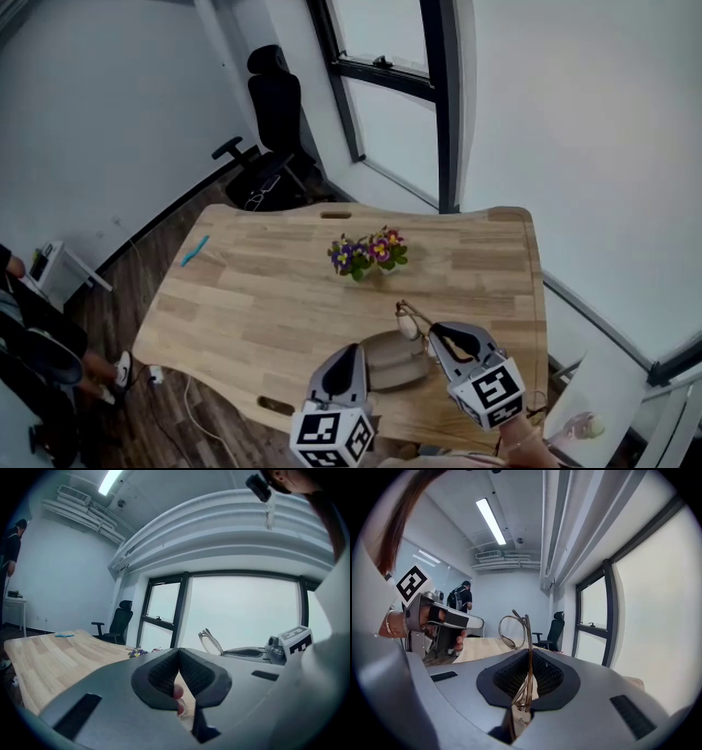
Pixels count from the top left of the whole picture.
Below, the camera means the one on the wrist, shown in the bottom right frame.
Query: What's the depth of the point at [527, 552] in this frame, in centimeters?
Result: 235.9
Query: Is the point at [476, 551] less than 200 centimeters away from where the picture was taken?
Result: No.
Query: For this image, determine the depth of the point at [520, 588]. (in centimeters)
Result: 279.7
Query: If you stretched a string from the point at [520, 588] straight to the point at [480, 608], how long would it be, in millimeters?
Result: 1691
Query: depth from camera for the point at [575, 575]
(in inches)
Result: 48.6
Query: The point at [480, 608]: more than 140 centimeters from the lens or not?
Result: Yes.
